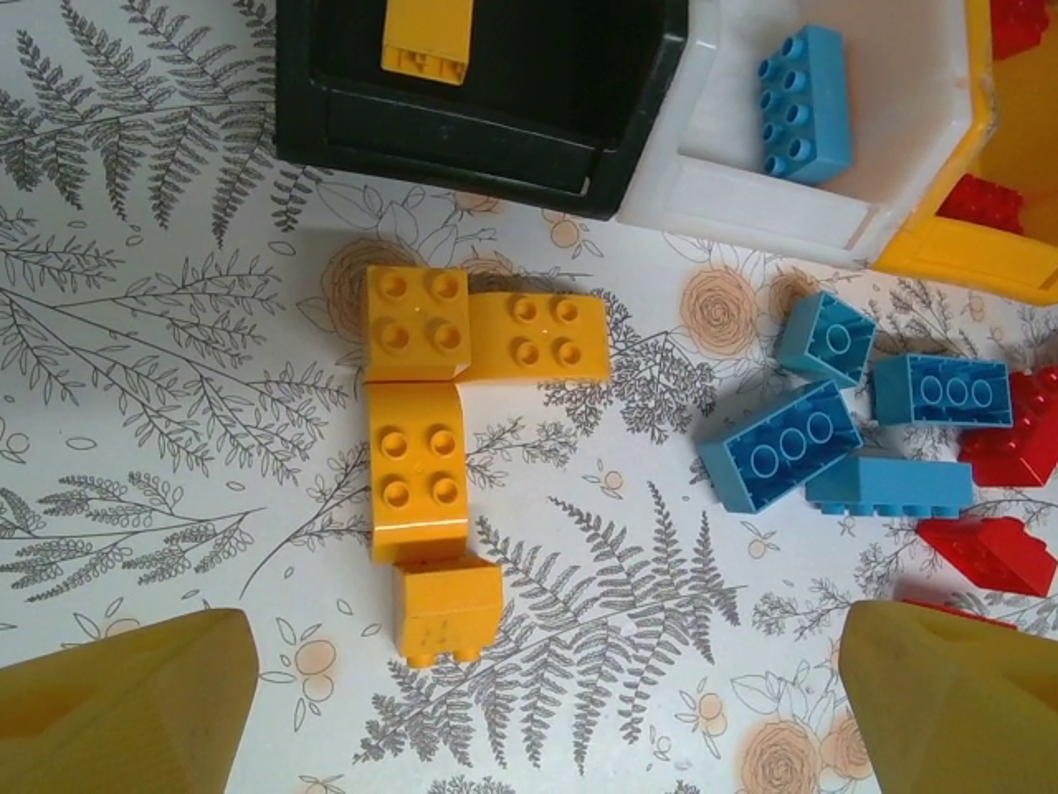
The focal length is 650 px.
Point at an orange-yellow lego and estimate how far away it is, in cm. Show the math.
Position in the image: (417, 305)
Edge pixels: (418, 268), (418, 381)
Span in pixels = 381 - 268 = 113 px
Actual span ~ 3.6 cm
Distance from the camera = focal length * actual span / span in pixels = 650 * 3.6 / 113 = 20.7 cm
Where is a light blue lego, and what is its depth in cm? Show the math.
Position in the image: (805, 133)
Edge pixels: (761, 107), (846, 103)
Span in pixels = sqrt((846 - 761)**2 + (107 - 103)**2) = 85 px
Actual span ~ 3.6 cm
Distance from the camera = focal length * actual span / span in pixels = 650 * 3.6 / 85 = 27.5 cm
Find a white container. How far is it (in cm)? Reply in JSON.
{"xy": [700, 186], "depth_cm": 24.7}
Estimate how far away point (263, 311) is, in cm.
22.4
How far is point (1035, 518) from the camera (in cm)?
33.2
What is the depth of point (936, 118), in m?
0.24
